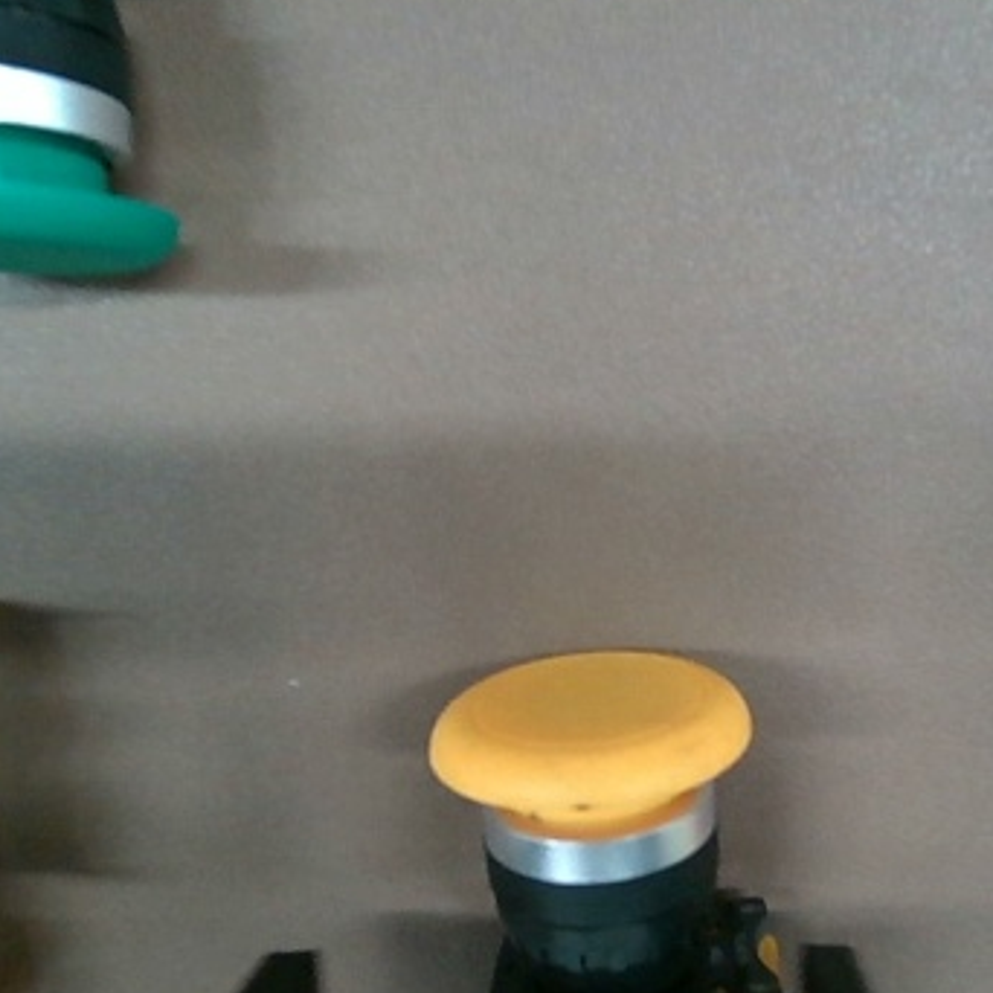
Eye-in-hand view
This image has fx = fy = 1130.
Query: Set the gripper width for the yellow-capped button seen at (587, 747): how wide is it? Reply in plain English.
Result: Roughly 3.7 centimetres.
